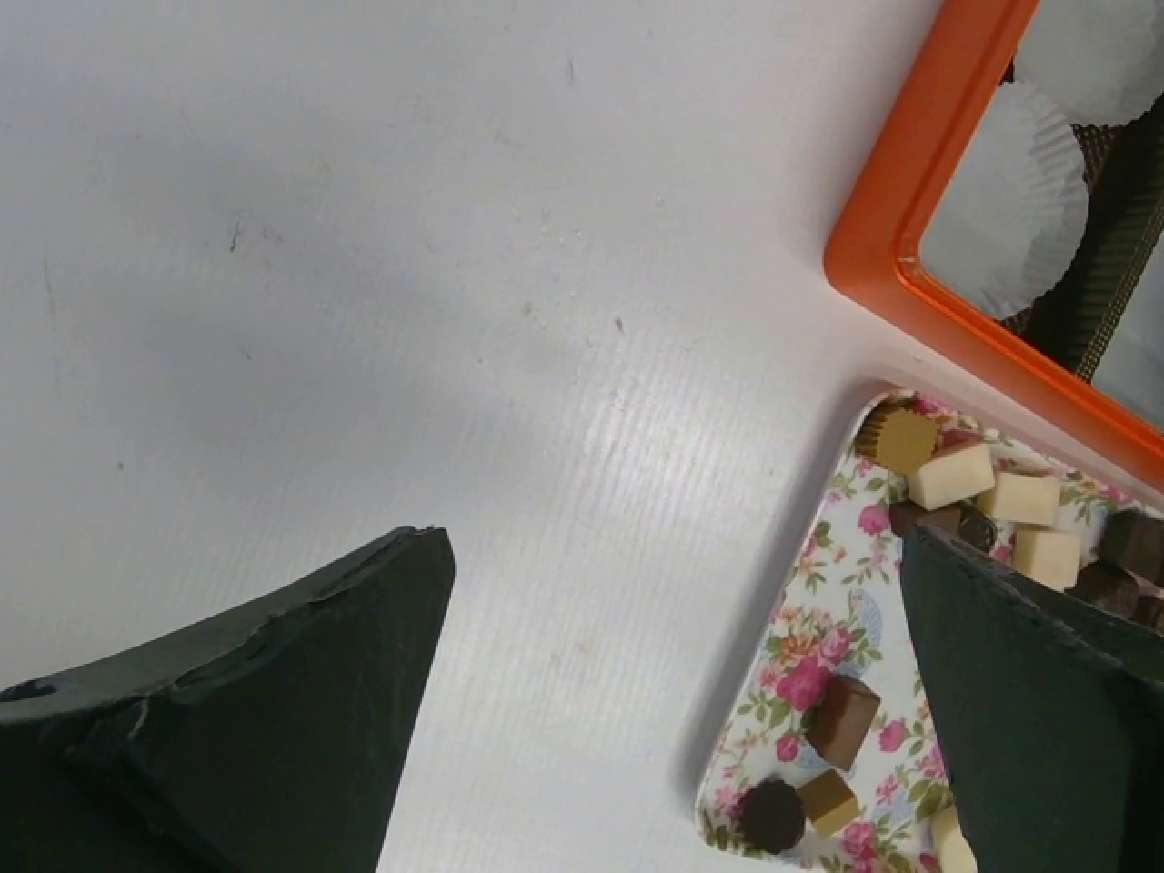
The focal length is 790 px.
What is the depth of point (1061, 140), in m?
0.329
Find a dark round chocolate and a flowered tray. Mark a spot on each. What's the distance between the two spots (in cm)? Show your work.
Dark round chocolate: pixel (772, 819), depth ~ 34.2 cm
Flowered tray: pixel (835, 632), depth ~ 35.2 cm
Gap in the image plane ~ 8.5 cm
Depth gap = 35.2 - 34.2 = 1.0 cm
Distance = sqrt(gap in the image plane**2 + depth gap**2) = sqrt(8.5**2 + 1.0**2) = 8.6 cm
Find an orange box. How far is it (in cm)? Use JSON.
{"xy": [873, 264], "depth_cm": 29.1}
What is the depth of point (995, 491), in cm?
35.1
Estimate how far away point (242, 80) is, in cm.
25.3
